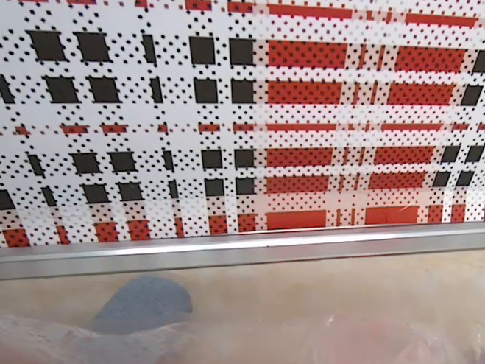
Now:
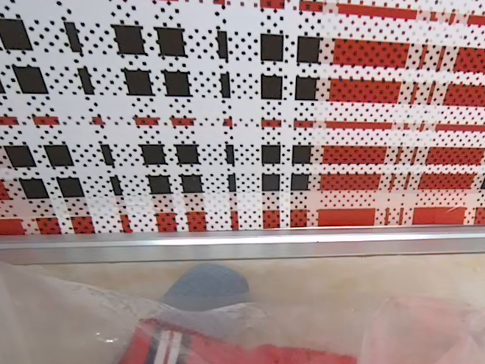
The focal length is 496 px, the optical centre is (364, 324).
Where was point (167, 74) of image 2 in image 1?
[92, 80]
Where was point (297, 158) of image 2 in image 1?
[240, 162]
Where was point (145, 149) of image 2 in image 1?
[76, 158]
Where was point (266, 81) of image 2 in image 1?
[200, 85]
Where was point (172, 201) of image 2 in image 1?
[111, 210]
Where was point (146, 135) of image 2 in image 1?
[76, 144]
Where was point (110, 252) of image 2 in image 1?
[48, 265]
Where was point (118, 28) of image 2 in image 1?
[34, 34]
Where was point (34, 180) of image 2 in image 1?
out of view
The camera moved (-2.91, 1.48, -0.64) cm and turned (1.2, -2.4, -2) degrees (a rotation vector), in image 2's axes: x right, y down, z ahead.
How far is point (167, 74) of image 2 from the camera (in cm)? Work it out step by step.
In image 1: (92, 80)
Lens distortion: small, but non-square pixels can throw off triangulation
Depth ≈ 41.2 cm
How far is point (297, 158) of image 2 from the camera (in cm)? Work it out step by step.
In image 1: (240, 162)
Lens distortion: small, but non-square pixels can throw off triangulation
Depth ≈ 50.5 cm
